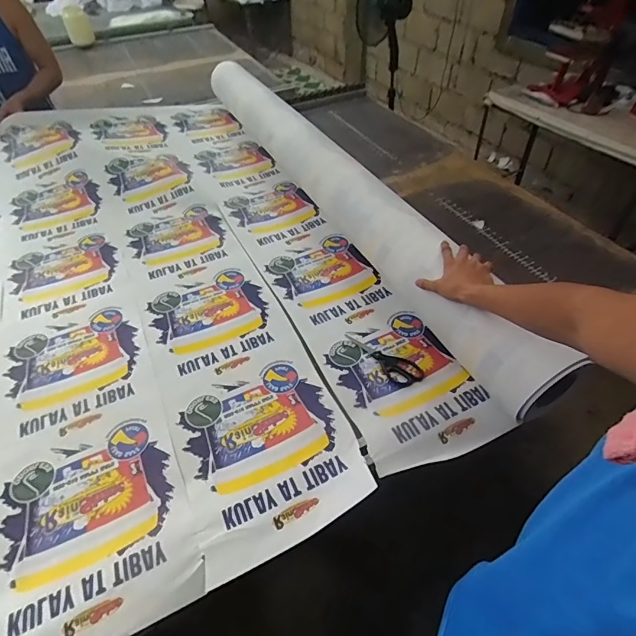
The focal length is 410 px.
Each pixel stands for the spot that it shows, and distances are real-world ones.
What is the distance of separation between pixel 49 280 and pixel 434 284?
3.338 feet

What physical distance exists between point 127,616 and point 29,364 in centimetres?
60.0

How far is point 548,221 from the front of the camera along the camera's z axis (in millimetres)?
1174

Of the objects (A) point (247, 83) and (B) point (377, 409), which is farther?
(A) point (247, 83)

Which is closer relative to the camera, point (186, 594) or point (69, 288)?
point (186, 594)

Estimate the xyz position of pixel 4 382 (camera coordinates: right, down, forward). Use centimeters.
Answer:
(-67.8, 13.9, 89.6)

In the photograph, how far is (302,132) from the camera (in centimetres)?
131.3

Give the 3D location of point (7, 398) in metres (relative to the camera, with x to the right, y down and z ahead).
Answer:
(-0.652, 0.168, 0.870)

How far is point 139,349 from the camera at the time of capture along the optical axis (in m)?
0.954

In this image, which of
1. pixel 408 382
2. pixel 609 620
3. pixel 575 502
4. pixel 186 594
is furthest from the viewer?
pixel 408 382

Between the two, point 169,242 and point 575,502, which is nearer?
point 575,502

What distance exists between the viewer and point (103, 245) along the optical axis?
1.237 meters

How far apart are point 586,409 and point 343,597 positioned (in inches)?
43.82

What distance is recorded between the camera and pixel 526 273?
42.42 inches

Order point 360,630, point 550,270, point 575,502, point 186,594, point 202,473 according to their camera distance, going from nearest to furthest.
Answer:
1. point 575,502
2. point 186,594
3. point 202,473
4. point 550,270
5. point 360,630

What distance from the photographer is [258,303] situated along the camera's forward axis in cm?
104.4

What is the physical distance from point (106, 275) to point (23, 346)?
10.73 inches

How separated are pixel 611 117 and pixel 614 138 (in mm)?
167

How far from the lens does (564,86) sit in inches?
67.34

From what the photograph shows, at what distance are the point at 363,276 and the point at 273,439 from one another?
0.506 meters

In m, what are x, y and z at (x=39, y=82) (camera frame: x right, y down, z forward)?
(-1.207, -1.022, 1.799)

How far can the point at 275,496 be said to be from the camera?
0.695m

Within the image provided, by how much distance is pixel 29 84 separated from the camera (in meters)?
1.783
